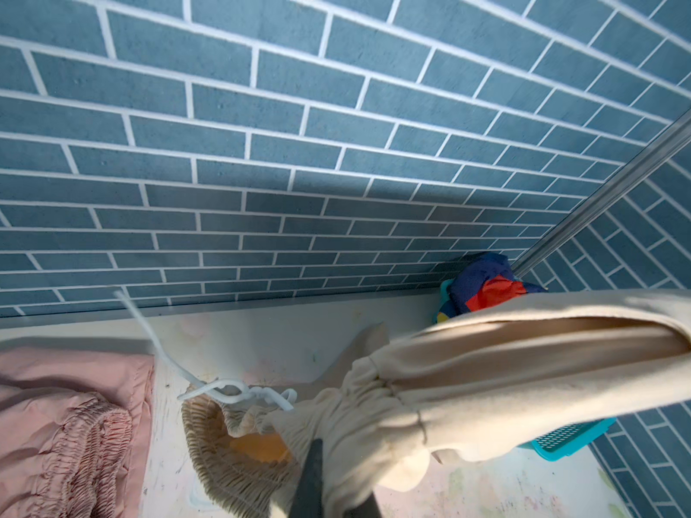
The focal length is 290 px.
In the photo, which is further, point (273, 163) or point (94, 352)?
point (94, 352)

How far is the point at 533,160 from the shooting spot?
557 mm

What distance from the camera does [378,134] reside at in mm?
397

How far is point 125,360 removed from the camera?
0.45m

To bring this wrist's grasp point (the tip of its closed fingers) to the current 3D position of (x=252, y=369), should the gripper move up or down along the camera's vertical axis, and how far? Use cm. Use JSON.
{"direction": "down", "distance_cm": 13.4}

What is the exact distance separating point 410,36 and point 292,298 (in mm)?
471

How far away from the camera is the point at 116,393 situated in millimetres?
420

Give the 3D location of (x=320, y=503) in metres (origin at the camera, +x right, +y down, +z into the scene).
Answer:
(-0.006, 0.052, 0.062)

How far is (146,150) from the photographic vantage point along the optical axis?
1.012ft

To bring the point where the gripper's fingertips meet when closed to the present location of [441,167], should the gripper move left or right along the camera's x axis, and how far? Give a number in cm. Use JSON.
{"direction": "right", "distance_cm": 15.9}

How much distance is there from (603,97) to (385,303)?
0.51 m

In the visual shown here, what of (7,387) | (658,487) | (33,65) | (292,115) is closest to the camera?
(33,65)

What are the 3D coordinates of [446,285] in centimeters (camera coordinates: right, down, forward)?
(23.0, 6.2, 67.8)

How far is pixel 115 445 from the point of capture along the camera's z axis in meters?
0.39

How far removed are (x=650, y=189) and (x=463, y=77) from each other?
0.57 m

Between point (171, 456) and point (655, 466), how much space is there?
0.94 metres

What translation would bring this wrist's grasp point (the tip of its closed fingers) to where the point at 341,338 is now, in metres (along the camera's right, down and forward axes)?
(-0.005, 0.106, 0.529)

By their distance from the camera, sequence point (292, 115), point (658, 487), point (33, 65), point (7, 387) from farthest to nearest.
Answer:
point (658, 487) → point (7, 387) → point (292, 115) → point (33, 65)

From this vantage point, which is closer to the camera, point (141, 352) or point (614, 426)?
point (141, 352)

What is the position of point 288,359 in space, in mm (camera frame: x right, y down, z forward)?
(-112, 184, 550)

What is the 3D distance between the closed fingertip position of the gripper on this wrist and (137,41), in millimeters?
320

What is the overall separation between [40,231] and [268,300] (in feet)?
1.19

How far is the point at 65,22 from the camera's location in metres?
0.22

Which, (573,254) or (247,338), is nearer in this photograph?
(247,338)

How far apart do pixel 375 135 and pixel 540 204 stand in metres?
0.49

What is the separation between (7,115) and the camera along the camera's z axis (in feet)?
0.81

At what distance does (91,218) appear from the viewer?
34.3 centimetres
